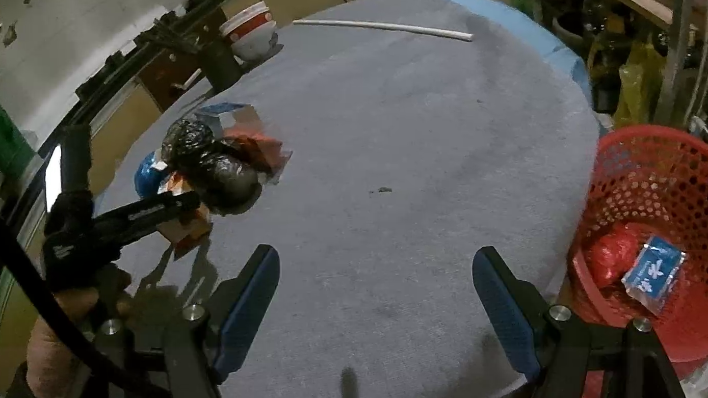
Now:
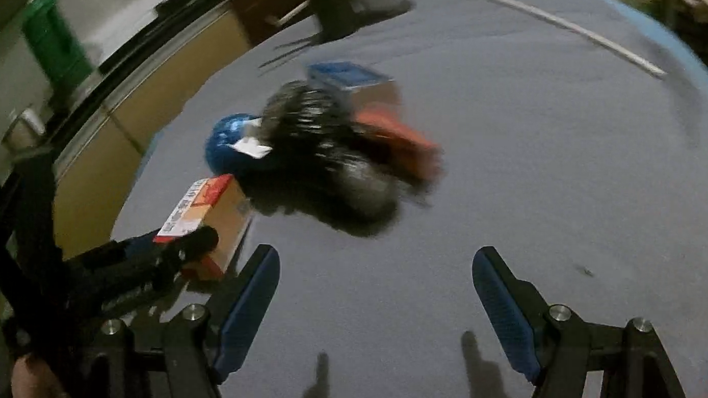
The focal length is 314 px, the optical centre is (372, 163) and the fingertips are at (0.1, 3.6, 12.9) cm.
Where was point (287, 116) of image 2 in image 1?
[178, 142]
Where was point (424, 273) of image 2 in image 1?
[275, 222]
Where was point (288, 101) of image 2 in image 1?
[177, 132]
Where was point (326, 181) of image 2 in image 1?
[207, 179]
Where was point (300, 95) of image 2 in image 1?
[185, 127]
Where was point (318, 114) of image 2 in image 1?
[196, 136]
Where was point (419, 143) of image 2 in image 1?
[262, 139]
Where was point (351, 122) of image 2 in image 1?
[221, 138]
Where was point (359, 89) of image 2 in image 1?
[225, 115]
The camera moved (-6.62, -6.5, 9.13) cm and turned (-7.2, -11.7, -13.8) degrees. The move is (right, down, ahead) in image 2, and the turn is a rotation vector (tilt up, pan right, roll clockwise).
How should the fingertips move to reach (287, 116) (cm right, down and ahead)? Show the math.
Same point in image 1: (178, 142)
Lens distortion: too large to triangulate
Estimated depth: about 21.0 cm
Right of the camera: about -5.9 cm
Down from the camera: about -3.2 cm
From the fingertips = (right, down, depth) - fingertips = (-5.9, -3.2, 21.0) - (0.1, 3.6, 12.9) = (-6.0, -6.8, 8.1) cm
Would closing now pinch that exact spot? no
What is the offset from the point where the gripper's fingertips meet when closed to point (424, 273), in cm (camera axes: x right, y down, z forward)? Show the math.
Same point in image 1: (275, 222)
Lens distortion: small
With the camera's turn undone = (275, 222) rotated by (7.2, 11.7, 13.8) degrees = (336, 165)
Disparity in y = 165 - 273 = -108 px
Pixels from centre = 165 - 163 = 2 px
Depth = (focal length * move down - pixels from centre * move ahead) / disparity = (314 * (-6.5) - 2 * 9.13) / (-108) = (-2041 - 18.26) / (-108) = -2059.26 / (-108) = 19.1 cm
Right of the camera: about 3.3 cm
Down from the camera: about 7.1 cm
From the fingertips = (right, down, depth) - fingertips = (3.3, 7.1, 19.1) - (0.1, 3.6, 12.9) = (3.2, 3.5, 6.2) cm
Would closing now pinch that exact spot? no
